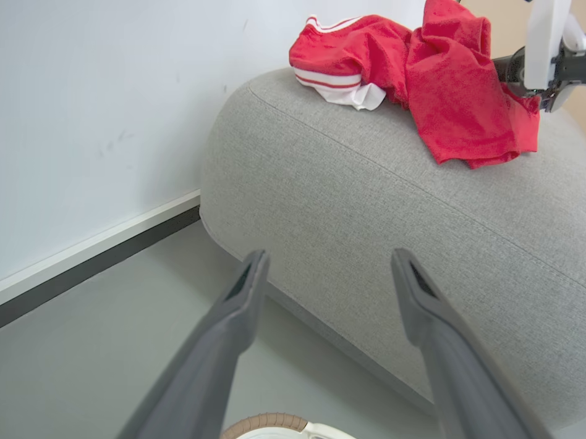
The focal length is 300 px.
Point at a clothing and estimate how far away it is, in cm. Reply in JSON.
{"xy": [364, 60], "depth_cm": 31.3}
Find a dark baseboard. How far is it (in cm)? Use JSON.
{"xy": [48, 291], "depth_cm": 41.0}
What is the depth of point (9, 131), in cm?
28.4
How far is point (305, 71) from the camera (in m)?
0.34
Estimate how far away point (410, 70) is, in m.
0.32
